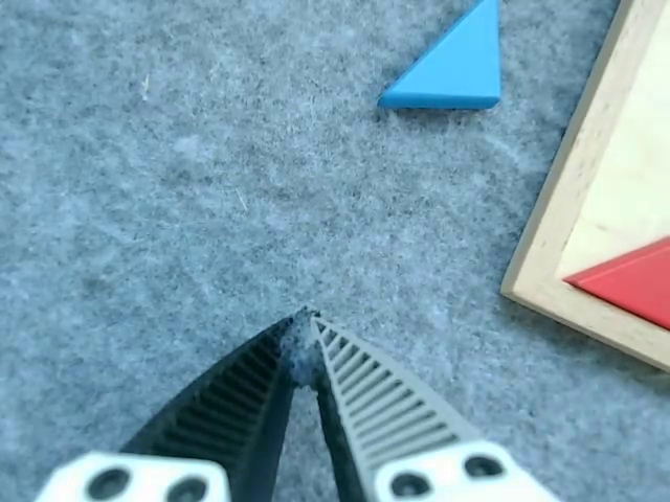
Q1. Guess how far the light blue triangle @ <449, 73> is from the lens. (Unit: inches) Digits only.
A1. 5.1

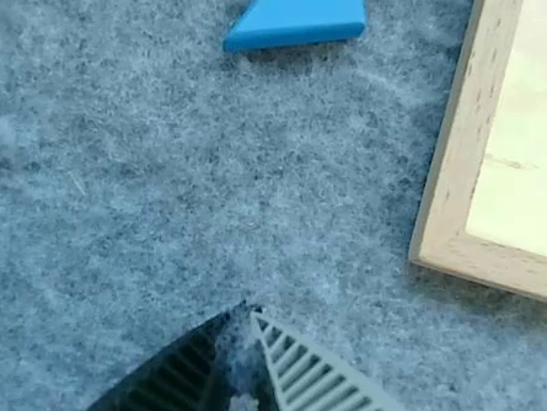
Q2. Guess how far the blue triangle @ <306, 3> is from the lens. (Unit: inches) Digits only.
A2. 5.2

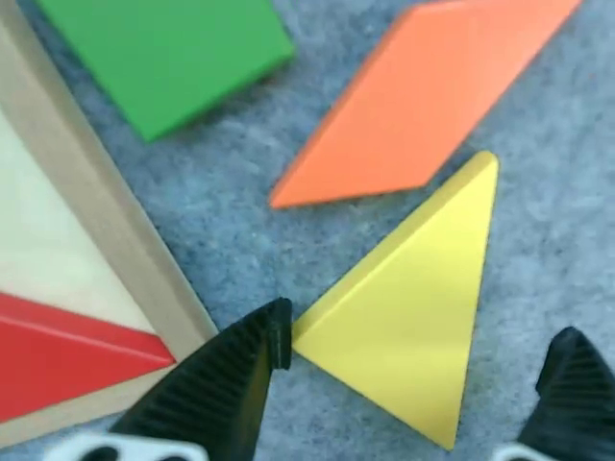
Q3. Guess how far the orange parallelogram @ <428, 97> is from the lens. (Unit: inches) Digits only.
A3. 3.3

